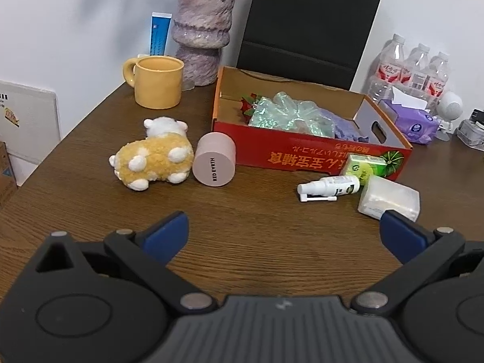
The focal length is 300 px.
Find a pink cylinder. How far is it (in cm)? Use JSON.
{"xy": [215, 156], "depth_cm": 36.3}
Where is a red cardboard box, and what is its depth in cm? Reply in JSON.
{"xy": [259, 147], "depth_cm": 42.6}
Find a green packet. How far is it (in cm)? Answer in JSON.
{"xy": [360, 166], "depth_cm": 44.7}
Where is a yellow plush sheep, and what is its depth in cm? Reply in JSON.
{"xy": [161, 156], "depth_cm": 33.9}
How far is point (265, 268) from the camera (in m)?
0.296
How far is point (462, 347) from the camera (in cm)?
3.9
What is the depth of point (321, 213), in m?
0.394
